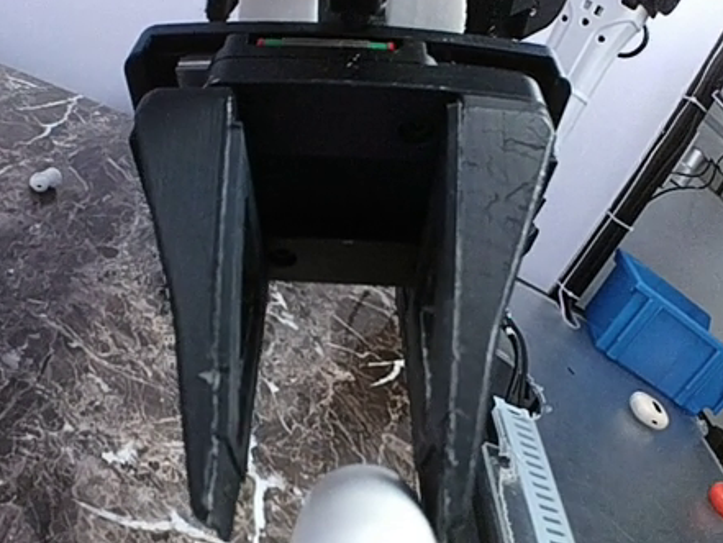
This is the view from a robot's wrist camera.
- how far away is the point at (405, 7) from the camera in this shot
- 4.4 inches
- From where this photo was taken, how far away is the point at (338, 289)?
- 19.3 inches
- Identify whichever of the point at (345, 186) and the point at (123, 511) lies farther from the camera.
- The point at (123, 511)
